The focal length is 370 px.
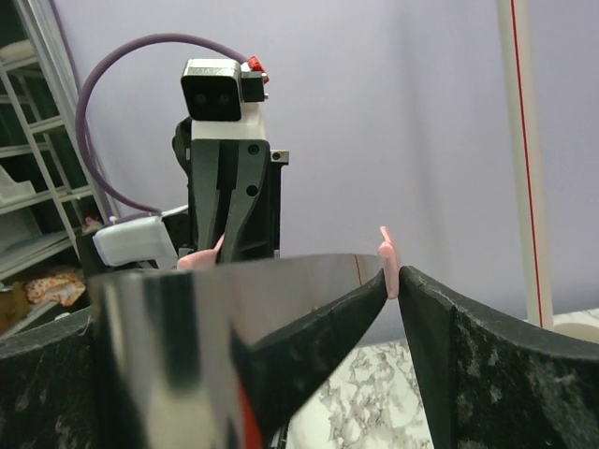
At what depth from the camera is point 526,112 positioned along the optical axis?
1.110 ft

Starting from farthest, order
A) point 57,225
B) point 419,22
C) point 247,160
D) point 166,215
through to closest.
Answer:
point 57,225 → point 419,22 → point 166,215 → point 247,160

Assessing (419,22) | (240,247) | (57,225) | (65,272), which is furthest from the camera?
(57,225)

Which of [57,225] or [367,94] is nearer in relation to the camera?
[367,94]

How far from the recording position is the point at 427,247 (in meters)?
0.746

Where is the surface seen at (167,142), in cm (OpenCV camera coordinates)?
(-27.2, -17.0, 73.4)

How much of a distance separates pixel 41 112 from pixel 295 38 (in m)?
2.331

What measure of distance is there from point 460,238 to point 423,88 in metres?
0.299

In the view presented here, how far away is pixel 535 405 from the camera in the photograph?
0.201 feet

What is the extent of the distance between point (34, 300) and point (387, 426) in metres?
2.428

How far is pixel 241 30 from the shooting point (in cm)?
65.8

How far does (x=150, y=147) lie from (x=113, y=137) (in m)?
0.078

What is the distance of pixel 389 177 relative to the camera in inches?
27.99

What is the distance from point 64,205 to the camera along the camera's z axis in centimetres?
238.4

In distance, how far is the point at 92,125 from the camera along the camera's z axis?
0.738m

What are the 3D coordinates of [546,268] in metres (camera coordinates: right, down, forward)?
(0.260, 0.045, 0.387)

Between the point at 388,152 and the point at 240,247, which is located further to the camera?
the point at 388,152

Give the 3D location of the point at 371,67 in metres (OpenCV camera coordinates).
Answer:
(0.123, -0.286, 0.655)

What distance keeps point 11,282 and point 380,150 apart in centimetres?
239.1

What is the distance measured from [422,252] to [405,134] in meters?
0.240

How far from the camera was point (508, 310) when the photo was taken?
30.28 inches

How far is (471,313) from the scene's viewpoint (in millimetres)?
88

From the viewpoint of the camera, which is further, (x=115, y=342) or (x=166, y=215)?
(x=166, y=215)
